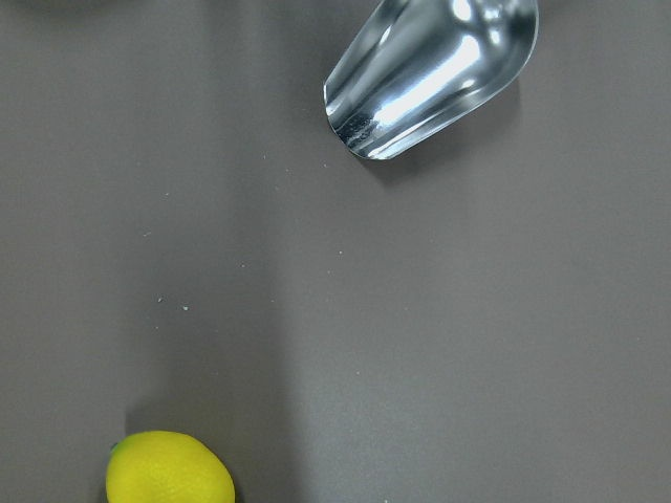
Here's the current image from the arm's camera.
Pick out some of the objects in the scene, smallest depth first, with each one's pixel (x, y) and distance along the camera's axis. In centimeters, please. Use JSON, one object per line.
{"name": "yellow lemon", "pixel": [153, 466], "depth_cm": 30.2}
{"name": "shiny metal scoop", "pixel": [414, 68], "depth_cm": 32.2}

